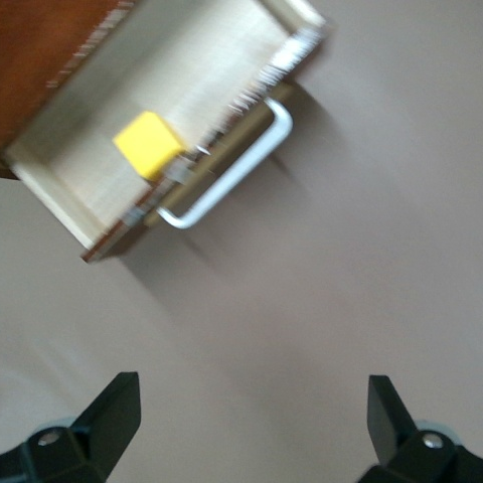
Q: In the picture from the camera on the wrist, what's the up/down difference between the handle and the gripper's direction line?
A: Go 3.7 in up.
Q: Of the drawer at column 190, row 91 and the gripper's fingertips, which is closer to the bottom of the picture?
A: The gripper's fingertips are nearer the bottom of the picture than the drawer at column 190, row 91.
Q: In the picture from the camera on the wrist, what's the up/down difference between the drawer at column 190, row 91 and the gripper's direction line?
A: Go 7.6 in up.
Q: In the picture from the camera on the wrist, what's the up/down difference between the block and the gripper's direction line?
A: Go 5.1 in up.
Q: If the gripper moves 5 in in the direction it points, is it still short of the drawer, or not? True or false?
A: true
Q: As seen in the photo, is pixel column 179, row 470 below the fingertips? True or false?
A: True.
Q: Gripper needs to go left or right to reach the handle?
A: Should be left.
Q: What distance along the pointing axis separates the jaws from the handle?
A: Still 9.4 in.
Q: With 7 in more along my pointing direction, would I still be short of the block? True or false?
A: true
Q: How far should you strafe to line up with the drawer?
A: Approximately 3.4 in left.
